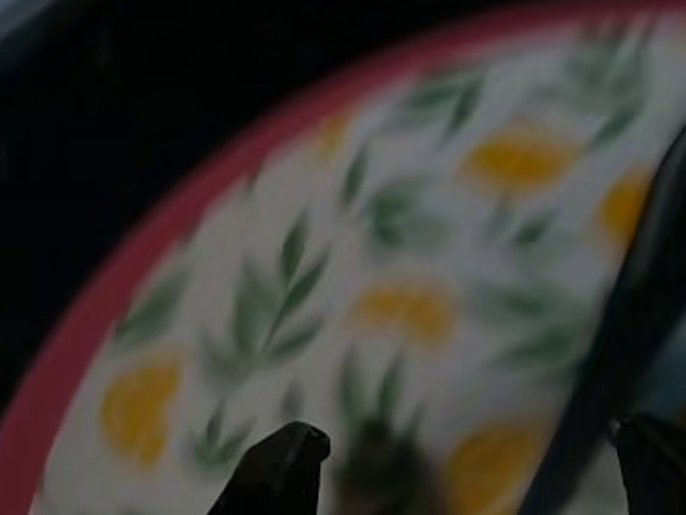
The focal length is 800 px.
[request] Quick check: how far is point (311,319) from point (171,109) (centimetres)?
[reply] 7.9
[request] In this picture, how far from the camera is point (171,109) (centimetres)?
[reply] 19.6
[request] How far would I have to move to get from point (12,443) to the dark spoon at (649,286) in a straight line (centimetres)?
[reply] 11.0
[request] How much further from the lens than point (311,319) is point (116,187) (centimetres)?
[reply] 4.2
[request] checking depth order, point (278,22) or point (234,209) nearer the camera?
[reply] point (234,209)
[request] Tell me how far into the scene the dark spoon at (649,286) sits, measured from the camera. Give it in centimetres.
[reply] 12.7
